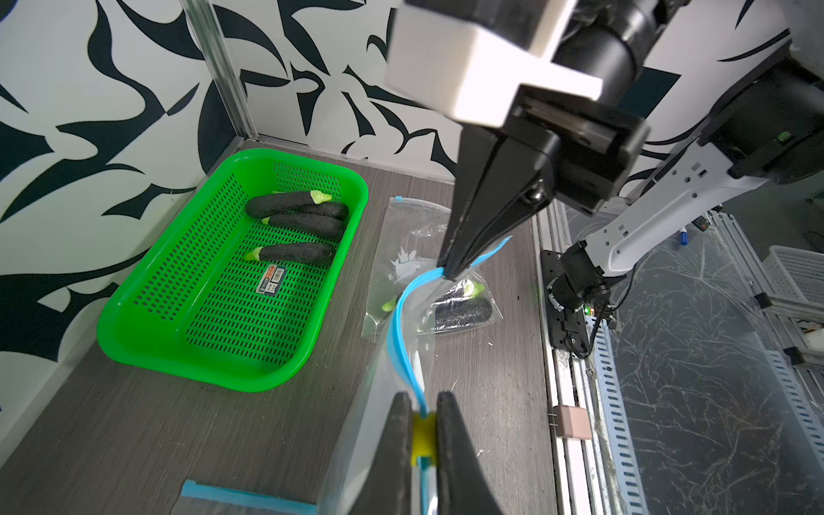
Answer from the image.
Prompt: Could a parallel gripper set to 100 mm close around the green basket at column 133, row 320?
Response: no

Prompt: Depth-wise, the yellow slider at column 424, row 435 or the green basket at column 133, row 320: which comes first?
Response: The yellow slider is closer to the camera.

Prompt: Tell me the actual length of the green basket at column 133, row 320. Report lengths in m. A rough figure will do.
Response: Approximately 0.37 m.

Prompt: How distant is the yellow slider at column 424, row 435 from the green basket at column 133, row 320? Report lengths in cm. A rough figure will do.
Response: I get 48 cm.

